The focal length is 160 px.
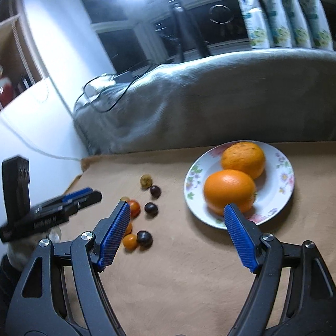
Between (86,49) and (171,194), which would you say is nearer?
(171,194)

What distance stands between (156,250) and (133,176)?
209mm

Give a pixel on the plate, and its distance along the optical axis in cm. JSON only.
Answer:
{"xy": [282, 165], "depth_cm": 20.7}

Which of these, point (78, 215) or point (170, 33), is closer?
point (170, 33)

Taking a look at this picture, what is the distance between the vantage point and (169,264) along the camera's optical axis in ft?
0.660

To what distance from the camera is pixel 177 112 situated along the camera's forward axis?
0.952 ft

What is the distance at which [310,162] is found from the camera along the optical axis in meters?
0.194

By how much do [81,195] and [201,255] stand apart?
18.5cm

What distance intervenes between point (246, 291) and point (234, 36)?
1097 millimetres

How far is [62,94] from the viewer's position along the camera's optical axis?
44.0cm

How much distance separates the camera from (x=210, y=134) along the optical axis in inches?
11.95

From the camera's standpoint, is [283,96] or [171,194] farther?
[171,194]

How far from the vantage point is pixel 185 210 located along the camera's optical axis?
26.4cm

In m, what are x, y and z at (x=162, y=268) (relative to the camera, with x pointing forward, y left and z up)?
(0.200, 0.011, -0.148)

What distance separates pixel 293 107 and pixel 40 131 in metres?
0.674

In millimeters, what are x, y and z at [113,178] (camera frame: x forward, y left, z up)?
(430, 153, -29)

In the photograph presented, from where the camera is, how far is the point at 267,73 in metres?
0.178

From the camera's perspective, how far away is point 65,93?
450 mm
